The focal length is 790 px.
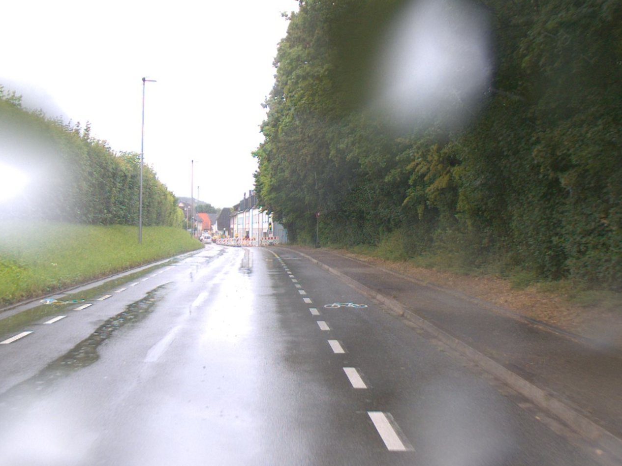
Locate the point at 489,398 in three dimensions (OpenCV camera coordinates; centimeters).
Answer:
(156, 138, 706)

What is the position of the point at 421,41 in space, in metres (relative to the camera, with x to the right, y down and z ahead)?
(1.91, -3.16, 13.70)

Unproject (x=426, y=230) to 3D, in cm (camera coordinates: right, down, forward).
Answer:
(365, -8, 2520)

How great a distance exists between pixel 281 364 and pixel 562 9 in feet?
17.2

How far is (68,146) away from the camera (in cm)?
3112

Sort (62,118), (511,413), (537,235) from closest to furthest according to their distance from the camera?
(511,413)
(537,235)
(62,118)

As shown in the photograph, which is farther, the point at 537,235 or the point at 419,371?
the point at 537,235

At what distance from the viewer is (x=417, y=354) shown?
30.3ft

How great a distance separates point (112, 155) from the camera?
135 feet

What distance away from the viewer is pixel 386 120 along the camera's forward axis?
24.2 m

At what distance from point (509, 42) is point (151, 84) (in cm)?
2893

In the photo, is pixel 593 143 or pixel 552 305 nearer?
pixel 593 143

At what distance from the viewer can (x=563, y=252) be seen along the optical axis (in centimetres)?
1405

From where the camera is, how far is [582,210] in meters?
12.6

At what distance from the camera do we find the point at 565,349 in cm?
924

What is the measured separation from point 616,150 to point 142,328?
23.0 feet

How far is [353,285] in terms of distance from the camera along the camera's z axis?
19.6m

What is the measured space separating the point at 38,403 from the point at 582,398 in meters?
4.56

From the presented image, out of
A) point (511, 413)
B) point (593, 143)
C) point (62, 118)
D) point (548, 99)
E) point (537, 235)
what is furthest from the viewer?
point (62, 118)

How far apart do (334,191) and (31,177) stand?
17.1 meters

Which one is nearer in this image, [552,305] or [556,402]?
[556,402]

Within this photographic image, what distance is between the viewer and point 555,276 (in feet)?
47.5

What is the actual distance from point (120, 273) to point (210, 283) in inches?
227
